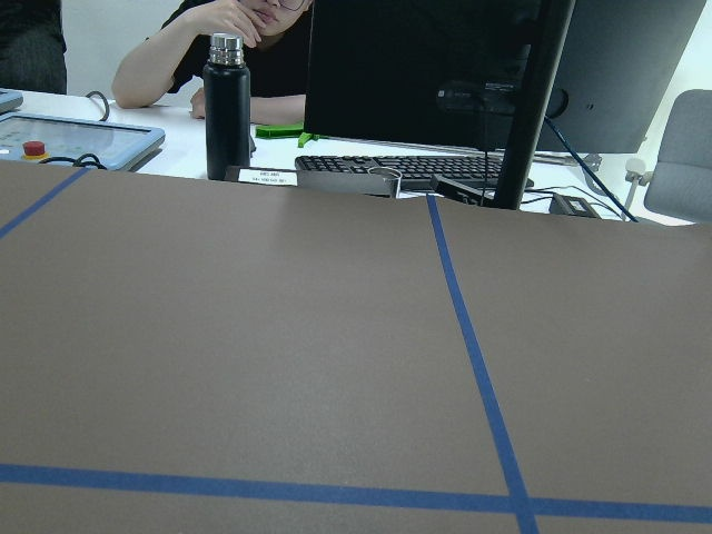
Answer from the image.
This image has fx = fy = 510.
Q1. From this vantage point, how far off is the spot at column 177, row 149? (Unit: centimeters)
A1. 95

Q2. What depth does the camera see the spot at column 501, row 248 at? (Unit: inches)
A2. 20

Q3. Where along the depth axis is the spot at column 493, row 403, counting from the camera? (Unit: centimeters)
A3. 33

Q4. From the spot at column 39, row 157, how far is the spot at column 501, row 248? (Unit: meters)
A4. 0.68

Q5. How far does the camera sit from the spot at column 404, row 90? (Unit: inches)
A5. 26

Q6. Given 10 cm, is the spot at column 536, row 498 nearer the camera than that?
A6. no

